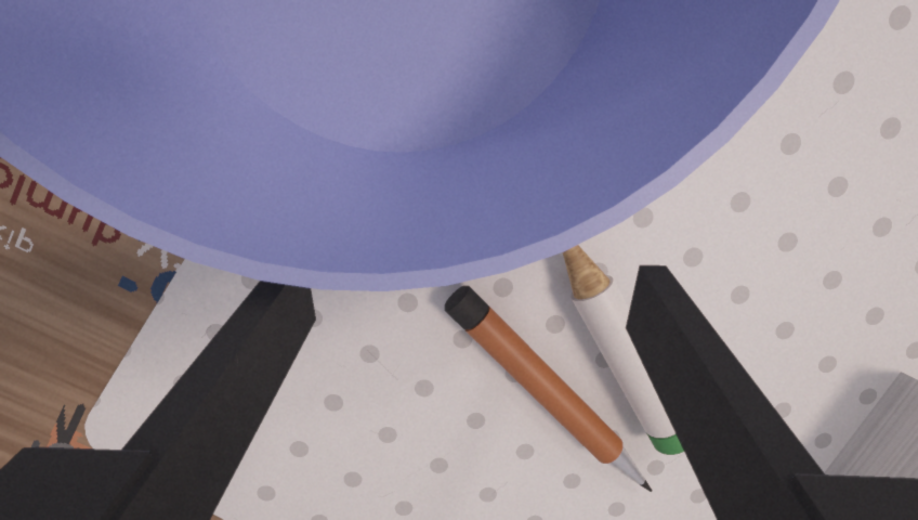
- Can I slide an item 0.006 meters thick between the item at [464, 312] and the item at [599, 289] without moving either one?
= yes
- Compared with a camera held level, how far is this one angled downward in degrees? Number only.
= 75
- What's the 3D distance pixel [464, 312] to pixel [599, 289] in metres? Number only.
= 0.045
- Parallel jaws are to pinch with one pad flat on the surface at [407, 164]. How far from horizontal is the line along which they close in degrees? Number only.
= 24
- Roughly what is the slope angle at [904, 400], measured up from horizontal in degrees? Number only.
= 90
